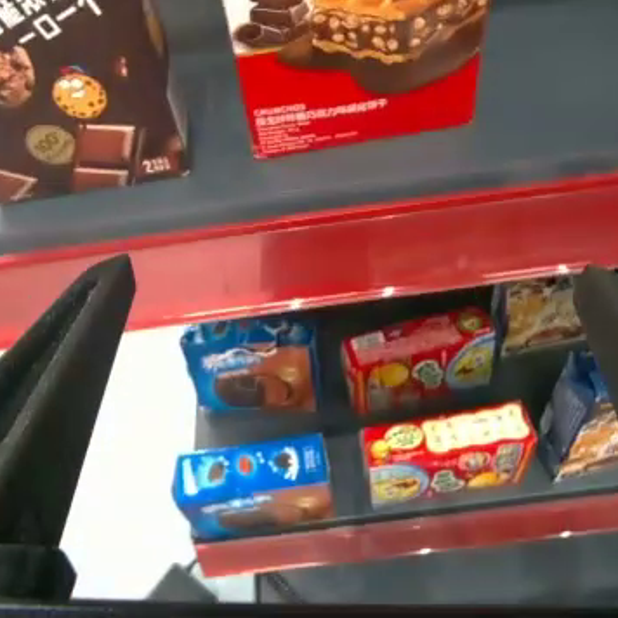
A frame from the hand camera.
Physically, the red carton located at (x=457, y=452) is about 14.5 centimetres in length.
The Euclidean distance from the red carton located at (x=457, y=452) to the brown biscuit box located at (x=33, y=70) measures 41.5 centimetres.
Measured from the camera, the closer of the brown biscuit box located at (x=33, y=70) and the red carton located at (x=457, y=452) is the brown biscuit box.
